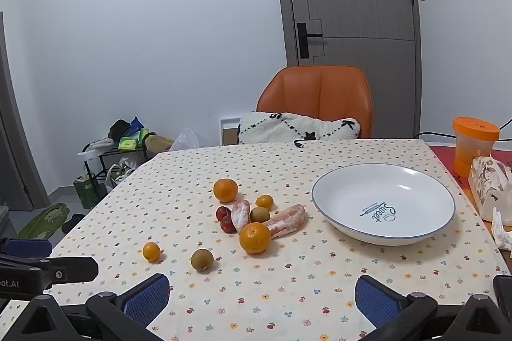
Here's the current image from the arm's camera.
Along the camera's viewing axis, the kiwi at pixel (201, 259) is 33.6 cm out.
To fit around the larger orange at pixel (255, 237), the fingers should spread 3.9 cm.
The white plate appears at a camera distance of 41.7 cm.
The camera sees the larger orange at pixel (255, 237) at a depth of 34.8 cm.
